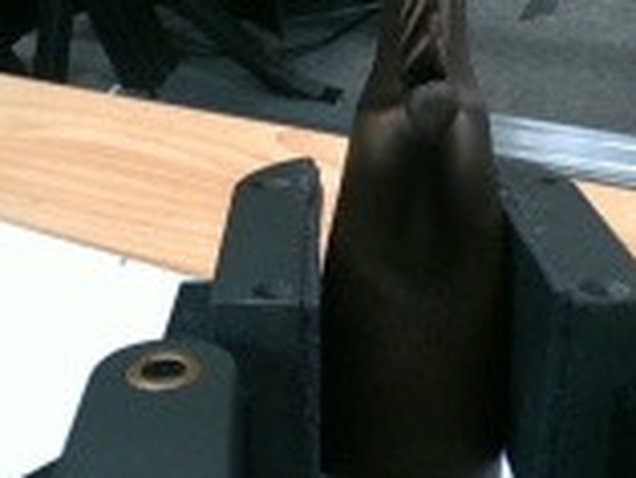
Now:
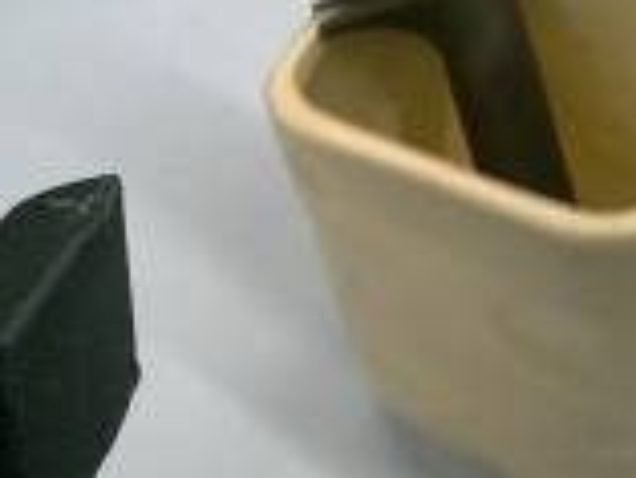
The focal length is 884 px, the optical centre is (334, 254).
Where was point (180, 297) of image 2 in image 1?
out of view
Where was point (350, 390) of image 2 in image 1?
out of view
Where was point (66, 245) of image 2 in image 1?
on the gripper
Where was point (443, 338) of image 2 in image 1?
out of view
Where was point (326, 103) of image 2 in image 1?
out of view
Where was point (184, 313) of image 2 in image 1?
out of view
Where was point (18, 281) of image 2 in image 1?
on the gripper
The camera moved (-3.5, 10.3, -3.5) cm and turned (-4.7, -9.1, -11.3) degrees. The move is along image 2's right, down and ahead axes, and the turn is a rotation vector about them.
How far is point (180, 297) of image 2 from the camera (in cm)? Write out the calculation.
Match in image 1: out of view, so can't triangulate
Depth by eye ≈ 27.6 cm
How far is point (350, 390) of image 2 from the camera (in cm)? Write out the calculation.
Match in image 1: out of view, so can't triangulate
Depth by eye ≈ 24.3 cm
